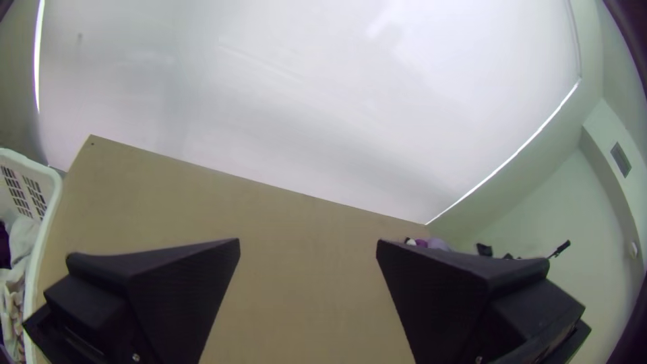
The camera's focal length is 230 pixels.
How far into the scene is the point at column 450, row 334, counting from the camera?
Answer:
roughly 5.0 cm
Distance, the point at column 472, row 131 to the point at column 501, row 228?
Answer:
roughly 147.3 cm
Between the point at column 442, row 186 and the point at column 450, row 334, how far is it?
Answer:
roughly 105.0 cm
